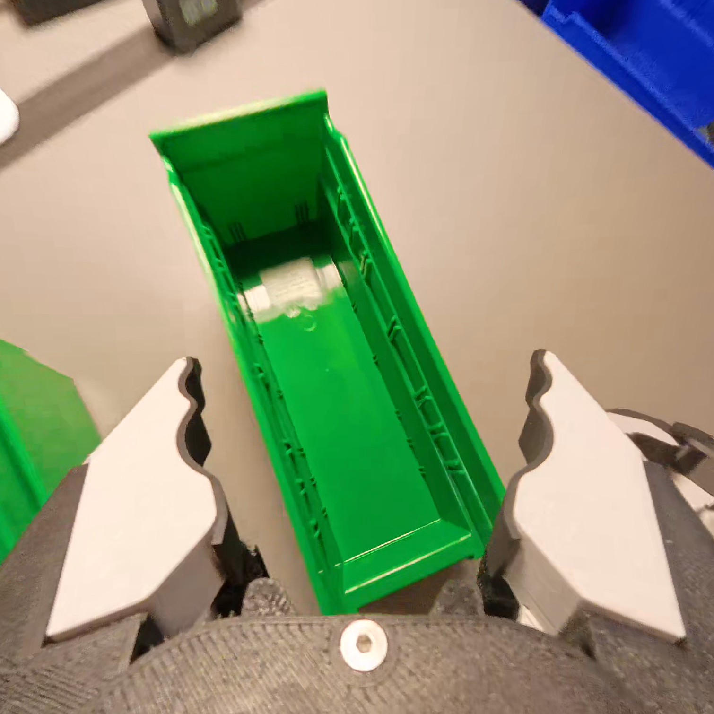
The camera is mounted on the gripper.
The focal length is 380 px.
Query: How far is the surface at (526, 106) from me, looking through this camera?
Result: The distance between the lens and the surface at (526, 106) is 0.385 meters.
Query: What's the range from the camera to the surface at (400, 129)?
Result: Measured from the camera, the surface at (400, 129) is 0.368 meters away.
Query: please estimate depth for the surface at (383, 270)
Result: The surface at (383, 270) lies at roughly 0.230 meters from the camera.
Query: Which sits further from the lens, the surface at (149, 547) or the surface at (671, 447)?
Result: Comparing how far the surface at (671, 447) and the surface at (149, 547) are from the camera, the farther is the surface at (671, 447).
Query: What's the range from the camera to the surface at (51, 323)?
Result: From where the picture was taken, the surface at (51, 323) is about 0.295 meters away.
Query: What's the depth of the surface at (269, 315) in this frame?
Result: The surface at (269, 315) lies at roughly 0.309 meters from the camera.
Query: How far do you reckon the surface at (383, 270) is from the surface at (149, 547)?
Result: The 3D distance between the surface at (383, 270) and the surface at (149, 547) comes to 0.192 meters.
